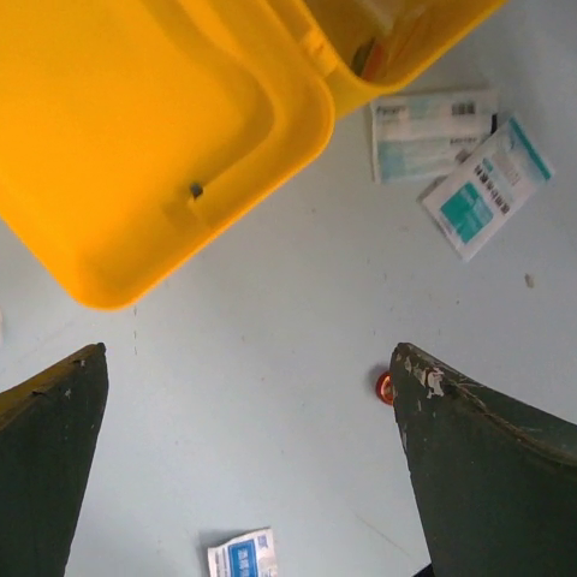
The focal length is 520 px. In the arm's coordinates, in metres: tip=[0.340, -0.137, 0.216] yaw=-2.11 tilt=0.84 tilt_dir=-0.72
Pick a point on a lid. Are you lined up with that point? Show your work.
Lid: at (100, 134)
Where the gripper would land if it went straight down: (191, 303)
Error right in the picture ≈ -0.051 m
Error up in the picture ≈ 0.092 m
Picture right, in the arm's axes = (cos(yaw), sin(yaw)) = (cos(-2.11), sin(-2.11)) = (-0.513, -0.858)
Picture up, in the arm's axes = (-sin(yaw), cos(yaw)) = (0.858, -0.513)
Move = error right * picture right + error up * picture up = -0.051 * (-0.513, -0.858) + 0.092 * (0.858, -0.513) = (0.105, -0.003) m
Target = tip + move = (0.340, -0.137) + (0.105, -0.003) = (0.445, -0.140) m
Distance to move = sqrt(0.105^2 + (-0.003)^2) = 0.105 m
Lined up (within 0.02 m)? 0.105 >= 0.02, so no
